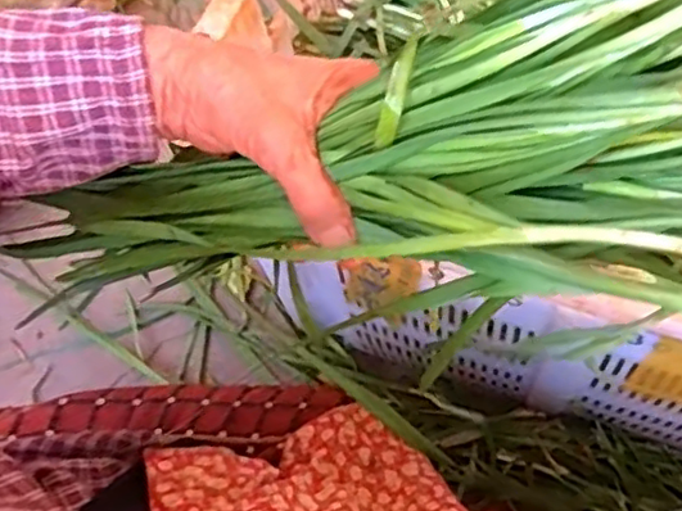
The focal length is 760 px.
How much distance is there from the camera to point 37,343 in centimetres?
92.9

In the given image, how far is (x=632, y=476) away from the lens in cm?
71.4

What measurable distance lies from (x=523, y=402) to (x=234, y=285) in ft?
1.218

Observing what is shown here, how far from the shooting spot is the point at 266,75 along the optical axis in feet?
1.116

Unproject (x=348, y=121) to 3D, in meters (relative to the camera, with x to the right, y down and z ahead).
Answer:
(0.005, -0.055, 0.322)

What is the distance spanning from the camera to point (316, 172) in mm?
330

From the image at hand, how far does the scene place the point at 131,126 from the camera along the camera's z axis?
1.190 feet

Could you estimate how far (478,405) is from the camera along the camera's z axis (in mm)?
801

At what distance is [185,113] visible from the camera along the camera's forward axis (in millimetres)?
357

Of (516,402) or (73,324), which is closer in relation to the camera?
(516,402)

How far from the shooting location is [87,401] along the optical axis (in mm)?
598

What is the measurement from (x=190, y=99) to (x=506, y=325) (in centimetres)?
33.0

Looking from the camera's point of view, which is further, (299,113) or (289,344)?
(289,344)

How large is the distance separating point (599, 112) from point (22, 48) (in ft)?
0.801

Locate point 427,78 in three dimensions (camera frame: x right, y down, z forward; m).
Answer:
(0.032, -0.064, 0.278)

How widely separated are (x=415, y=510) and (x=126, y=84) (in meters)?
0.303

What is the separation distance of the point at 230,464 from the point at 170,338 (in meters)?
0.483

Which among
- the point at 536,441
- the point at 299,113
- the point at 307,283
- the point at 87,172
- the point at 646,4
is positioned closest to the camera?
the point at 646,4

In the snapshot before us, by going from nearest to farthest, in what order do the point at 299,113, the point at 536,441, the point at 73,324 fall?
the point at 299,113
the point at 536,441
the point at 73,324

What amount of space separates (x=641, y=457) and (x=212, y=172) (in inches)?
22.37

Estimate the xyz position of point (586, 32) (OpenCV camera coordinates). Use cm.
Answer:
(7.7, -7.0, 23.2)

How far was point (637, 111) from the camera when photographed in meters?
0.229
